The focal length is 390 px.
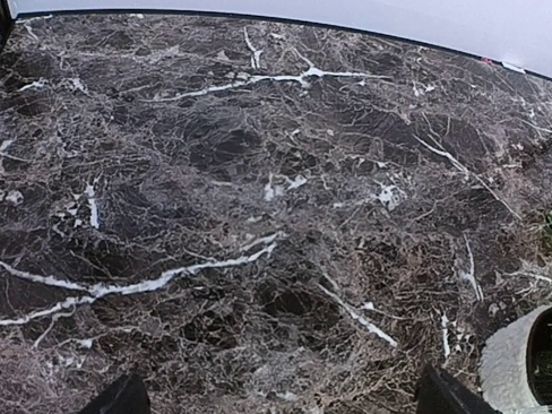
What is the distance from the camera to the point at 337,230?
1.092 ft

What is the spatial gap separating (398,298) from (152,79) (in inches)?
12.14

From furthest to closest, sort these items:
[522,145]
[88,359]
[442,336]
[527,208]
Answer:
[522,145] → [527,208] → [442,336] → [88,359]

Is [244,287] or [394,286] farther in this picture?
[394,286]

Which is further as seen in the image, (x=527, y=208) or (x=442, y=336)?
(x=527, y=208)

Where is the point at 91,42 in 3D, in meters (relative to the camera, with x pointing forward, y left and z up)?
(0.359, 0.200, 0.175)

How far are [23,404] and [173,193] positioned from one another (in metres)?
0.204

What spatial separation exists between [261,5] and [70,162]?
310 mm

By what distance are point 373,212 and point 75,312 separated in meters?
0.266

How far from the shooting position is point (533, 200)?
423 millimetres

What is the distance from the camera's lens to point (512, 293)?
0.352m

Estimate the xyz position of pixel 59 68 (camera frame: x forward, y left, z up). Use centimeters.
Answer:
(33.5, 22.1, 13.9)

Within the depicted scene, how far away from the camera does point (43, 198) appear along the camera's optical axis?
0.278 meters

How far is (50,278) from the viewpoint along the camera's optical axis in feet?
0.832

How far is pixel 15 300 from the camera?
239 millimetres

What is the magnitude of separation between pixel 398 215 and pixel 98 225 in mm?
265

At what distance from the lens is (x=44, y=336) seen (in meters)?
0.235

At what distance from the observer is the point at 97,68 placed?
1.137 feet

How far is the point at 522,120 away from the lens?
495 mm

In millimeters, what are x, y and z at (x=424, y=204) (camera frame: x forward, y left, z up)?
(371, -149, 2)

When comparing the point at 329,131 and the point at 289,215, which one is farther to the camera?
the point at 329,131

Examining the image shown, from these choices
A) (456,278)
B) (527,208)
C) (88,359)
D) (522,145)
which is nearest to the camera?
(88,359)

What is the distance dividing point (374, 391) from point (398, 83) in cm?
35.1
